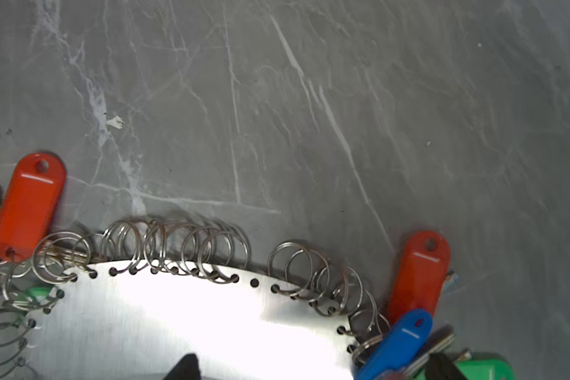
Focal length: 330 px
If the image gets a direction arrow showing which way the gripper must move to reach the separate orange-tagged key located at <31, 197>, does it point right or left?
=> left
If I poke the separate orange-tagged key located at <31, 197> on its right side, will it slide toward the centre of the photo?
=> no
